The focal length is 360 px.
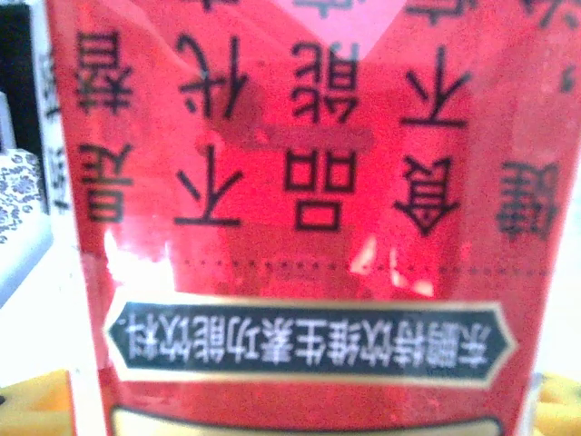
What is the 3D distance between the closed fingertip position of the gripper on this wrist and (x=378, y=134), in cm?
6.5

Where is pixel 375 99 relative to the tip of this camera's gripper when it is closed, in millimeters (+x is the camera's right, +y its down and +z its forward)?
(11, -53, -43)

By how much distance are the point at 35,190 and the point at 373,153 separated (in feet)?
2.205

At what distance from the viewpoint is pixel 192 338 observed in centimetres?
5.4

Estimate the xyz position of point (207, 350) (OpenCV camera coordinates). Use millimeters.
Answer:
(-13, 19, 54)

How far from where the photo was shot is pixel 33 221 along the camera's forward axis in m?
0.581

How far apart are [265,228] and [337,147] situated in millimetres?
16

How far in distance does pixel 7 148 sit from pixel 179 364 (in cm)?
10.2

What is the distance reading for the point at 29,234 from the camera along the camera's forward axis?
1.915 feet

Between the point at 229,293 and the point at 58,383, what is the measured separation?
3.9 centimetres

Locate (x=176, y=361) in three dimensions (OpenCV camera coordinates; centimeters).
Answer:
(-1.7, 2.1, 5.4)

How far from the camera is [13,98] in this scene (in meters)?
0.108

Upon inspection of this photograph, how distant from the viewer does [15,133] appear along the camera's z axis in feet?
0.359

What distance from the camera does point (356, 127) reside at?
0.051 meters

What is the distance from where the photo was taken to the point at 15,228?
566 mm

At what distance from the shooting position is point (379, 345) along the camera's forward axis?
55 mm

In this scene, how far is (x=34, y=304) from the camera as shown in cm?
50.7

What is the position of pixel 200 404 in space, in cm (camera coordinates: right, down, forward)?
(-1.4, 2.8, 5.4)

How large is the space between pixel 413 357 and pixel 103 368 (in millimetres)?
48
